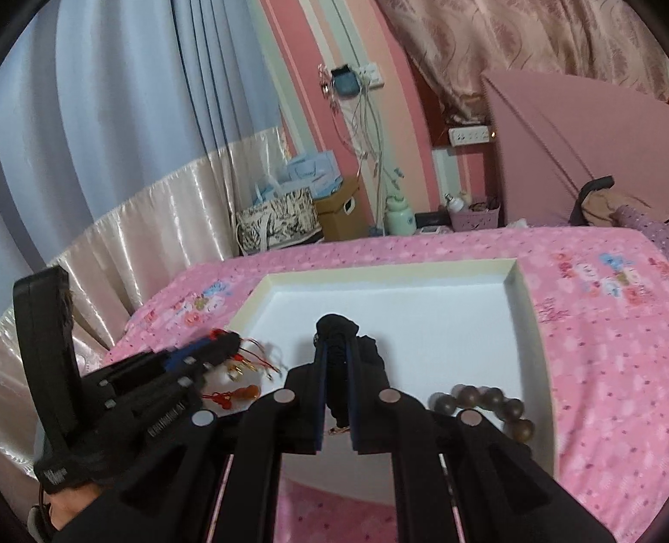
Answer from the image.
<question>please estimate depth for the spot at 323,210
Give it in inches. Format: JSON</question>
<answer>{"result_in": 32.9}</answer>
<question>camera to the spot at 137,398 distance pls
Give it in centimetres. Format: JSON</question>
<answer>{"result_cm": 9.8}</answer>
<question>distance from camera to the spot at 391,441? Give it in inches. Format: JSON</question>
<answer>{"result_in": 2.4}</answer>
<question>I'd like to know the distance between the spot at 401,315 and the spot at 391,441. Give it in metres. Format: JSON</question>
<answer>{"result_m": 0.224}</answer>
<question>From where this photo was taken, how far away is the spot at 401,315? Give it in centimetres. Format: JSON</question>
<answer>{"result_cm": 27.8}</answer>
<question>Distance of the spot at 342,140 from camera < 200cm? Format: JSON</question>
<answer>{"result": true}</answer>
